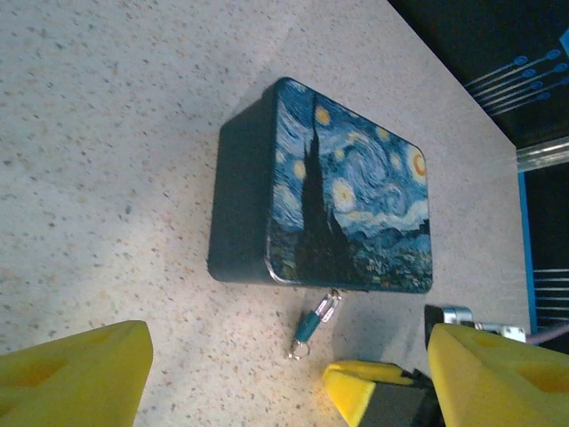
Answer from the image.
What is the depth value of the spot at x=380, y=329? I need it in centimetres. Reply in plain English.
Looking through the camera, the spot at x=380, y=329 is about 35.1 centimeters away.
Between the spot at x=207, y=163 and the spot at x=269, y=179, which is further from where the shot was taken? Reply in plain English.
For the spot at x=269, y=179 versus the spot at x=207, y=163, the deeper object is the spot at x=207, y=163.
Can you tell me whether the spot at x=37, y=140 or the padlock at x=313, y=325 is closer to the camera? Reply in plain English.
Between the spot at x=37, y=140 and the padlock at x=313, y=325, the one closer to the camera is the spot at x=37, y=140.
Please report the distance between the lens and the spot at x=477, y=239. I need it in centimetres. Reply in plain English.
The scene depth at the spot at x=477, y=239 is 53.8 centimeters.
